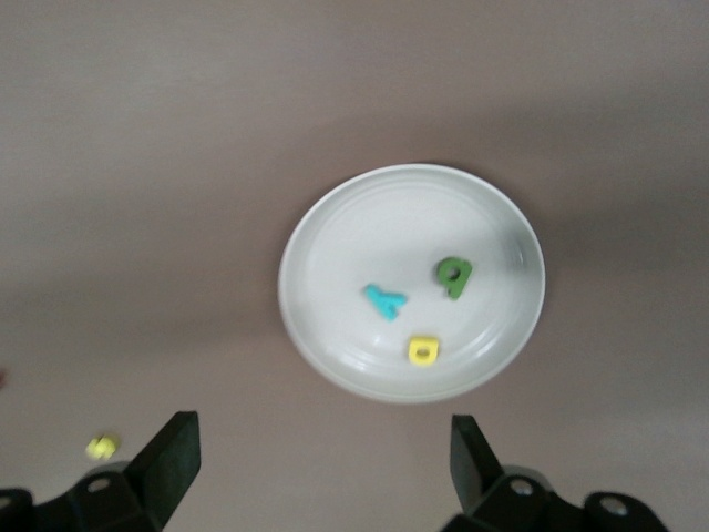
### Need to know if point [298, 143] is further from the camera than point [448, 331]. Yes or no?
No

